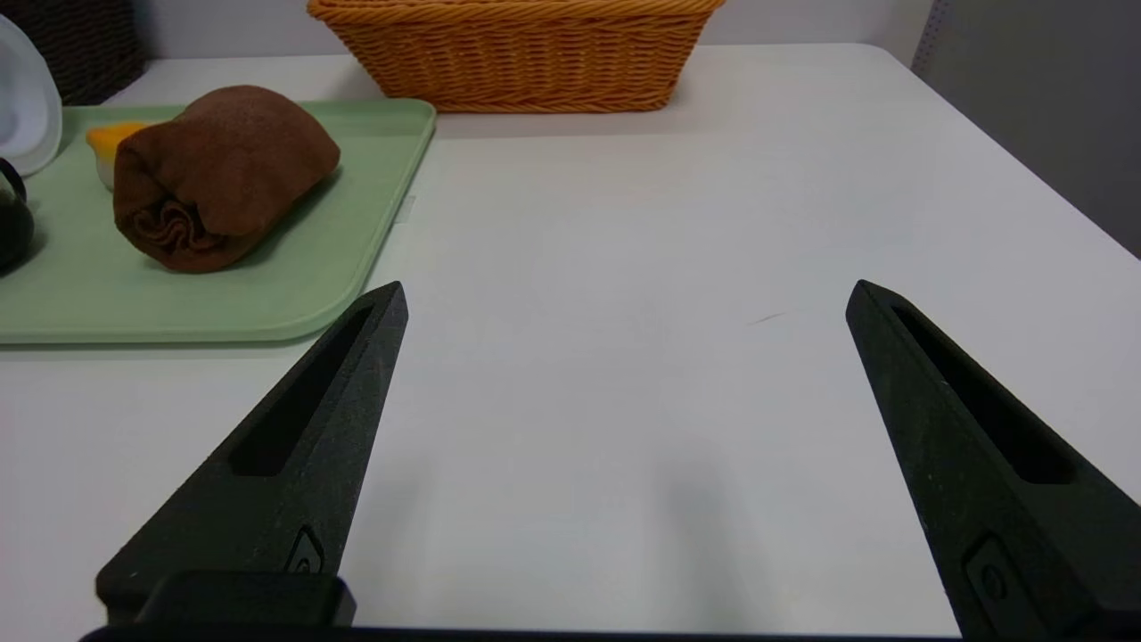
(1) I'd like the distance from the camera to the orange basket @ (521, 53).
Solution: 40.7 centimetres
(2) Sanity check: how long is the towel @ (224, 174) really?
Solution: 11.3 centimetres
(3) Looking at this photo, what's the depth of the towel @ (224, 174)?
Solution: 27.3 centimetres
